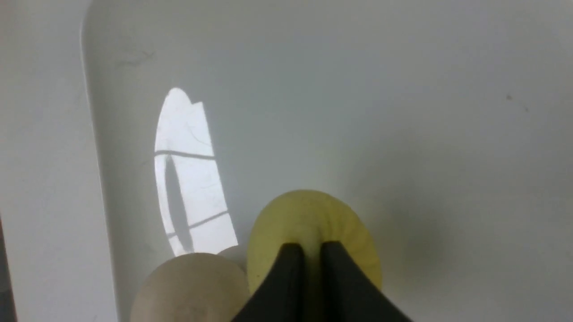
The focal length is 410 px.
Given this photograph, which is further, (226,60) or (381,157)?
(226,60)

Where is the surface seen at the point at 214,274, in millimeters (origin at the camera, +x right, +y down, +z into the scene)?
(-34, 45, 172)

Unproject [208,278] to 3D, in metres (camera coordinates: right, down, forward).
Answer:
(-0.036, 0.046, 0.170)

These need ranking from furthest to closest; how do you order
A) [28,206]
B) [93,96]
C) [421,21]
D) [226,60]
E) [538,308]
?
1. [28,206]
2. [93,96]
3. [226,60]
4. [421,21]
5. [538,308]

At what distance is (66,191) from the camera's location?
0.833ft

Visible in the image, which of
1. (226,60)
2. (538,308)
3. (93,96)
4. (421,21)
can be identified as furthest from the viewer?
(93,96)

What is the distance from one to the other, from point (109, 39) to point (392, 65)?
0.163 meters

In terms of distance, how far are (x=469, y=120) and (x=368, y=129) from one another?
4.1 centimetres

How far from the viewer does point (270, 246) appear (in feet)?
0.409

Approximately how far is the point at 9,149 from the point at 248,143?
7.38 inches

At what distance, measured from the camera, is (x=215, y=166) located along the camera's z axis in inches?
8.24

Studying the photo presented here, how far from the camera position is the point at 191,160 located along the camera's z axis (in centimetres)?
21.5

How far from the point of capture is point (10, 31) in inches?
11.54

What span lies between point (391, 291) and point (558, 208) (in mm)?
71

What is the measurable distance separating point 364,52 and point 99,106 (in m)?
0.152

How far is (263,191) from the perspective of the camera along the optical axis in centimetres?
19.8

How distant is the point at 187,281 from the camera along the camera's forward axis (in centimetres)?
16.8

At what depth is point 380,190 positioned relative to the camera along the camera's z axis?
0.580 feet

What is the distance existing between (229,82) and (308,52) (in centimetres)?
4.5

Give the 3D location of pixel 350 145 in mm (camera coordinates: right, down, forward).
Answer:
(25, -11, 184)

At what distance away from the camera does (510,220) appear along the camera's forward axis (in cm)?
15.7

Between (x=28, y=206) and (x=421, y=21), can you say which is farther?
(x=28, y=206)

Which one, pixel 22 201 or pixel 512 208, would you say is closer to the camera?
pixel 512 208
